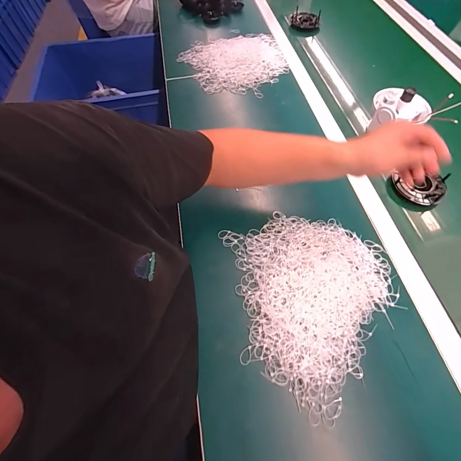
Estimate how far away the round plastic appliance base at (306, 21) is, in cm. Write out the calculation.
Edges: (289, 20), (320, 20)
Real size ≈ 10.3 cm
Apparent size = 320 - 289 = 31 px
Focal length ≈ 270 px
Distance from the camera = focal length × real size / apparent size = 270 × 10.3 / 31 = 89.7 cm
